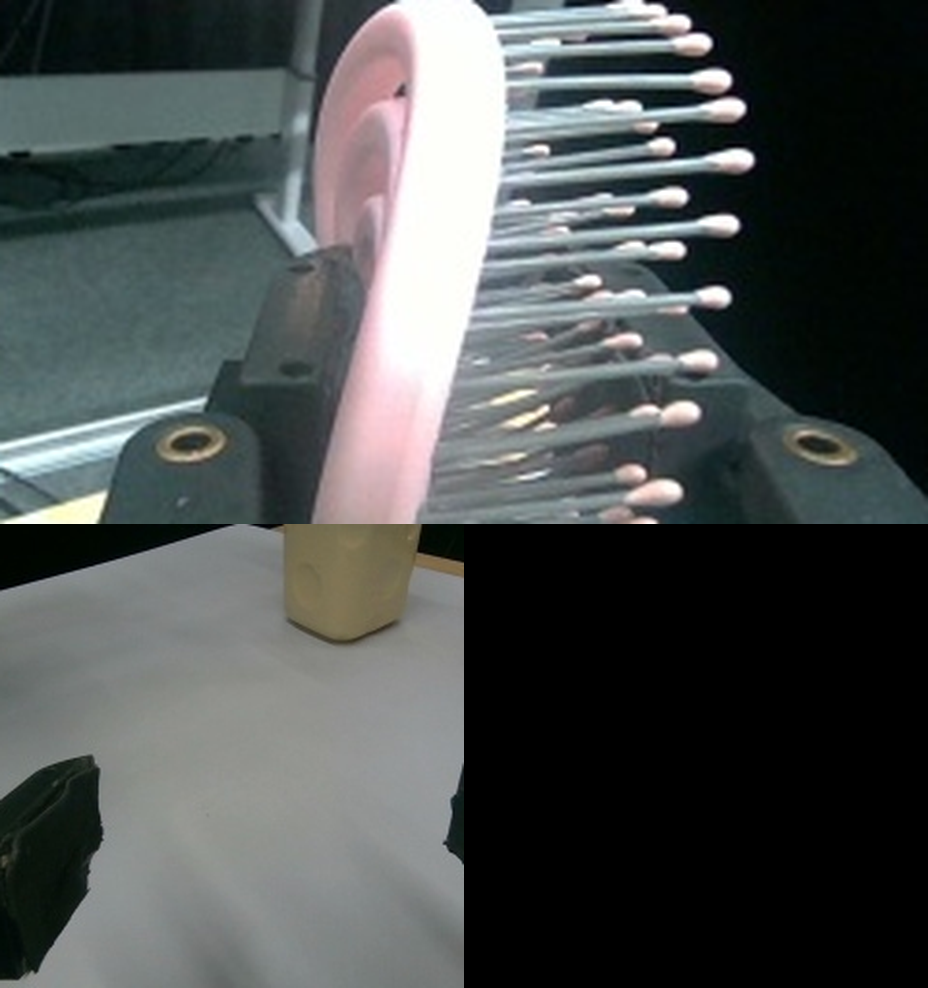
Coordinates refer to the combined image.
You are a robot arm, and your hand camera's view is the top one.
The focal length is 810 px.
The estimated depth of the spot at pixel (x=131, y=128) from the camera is 63.7in.
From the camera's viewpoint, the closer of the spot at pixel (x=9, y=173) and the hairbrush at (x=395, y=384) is the hairbrush at (x=395, y=384).
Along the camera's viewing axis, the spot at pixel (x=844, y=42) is 49.3in out.
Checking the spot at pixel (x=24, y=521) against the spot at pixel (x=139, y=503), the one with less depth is the spot at pixel (x=139, y=503).
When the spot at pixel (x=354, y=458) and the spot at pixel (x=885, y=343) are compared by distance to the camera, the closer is the spot at pixel (x=354, y=458).
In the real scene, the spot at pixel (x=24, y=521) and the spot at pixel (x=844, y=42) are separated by 49.0in, point to point.
